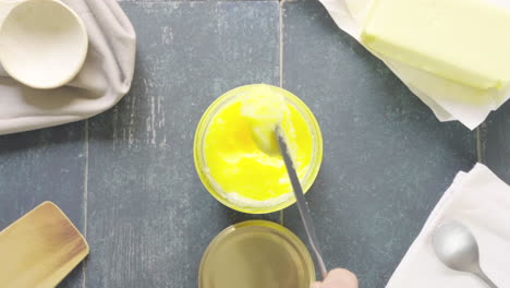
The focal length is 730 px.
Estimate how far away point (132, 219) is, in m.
0.532
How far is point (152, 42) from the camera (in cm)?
53.8
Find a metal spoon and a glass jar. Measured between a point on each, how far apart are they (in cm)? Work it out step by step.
Metal spoon: at (301, 200), depth: about 47.3 cm
Glass jar: at (217, 188), depth: about 49.7 cm
Gap in the image plane: about 5.6 cm
Depth gap = 49.7 - 47.3 = 2.4 cm
Distance = sqrt(gap in the image plane^2 + depth gap^2) = sqrt(5.6^2 + 2.4^2) = 6.1 cm
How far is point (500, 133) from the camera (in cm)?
53.8
